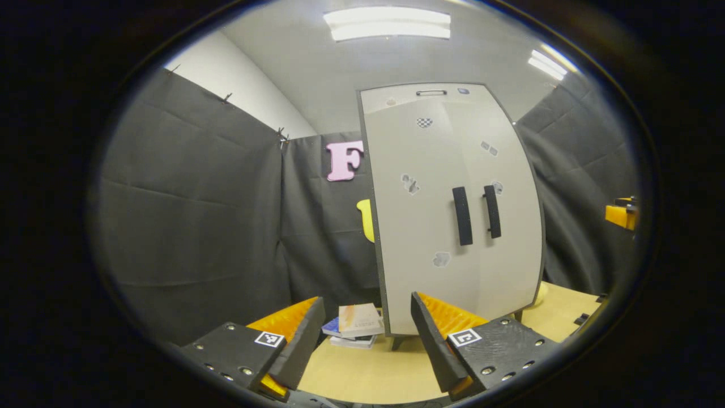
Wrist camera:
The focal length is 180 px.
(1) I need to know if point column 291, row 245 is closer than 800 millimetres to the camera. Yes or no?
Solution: no
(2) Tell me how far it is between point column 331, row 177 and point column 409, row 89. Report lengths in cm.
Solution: 86.1 centimetres
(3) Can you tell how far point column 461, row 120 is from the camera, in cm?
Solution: 42.6 centimetres
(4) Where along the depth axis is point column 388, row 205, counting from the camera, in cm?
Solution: 48.2 centimetres
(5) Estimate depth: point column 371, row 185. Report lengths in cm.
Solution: 51.9 centimetres
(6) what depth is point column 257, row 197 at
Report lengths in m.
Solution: 0.947 metres
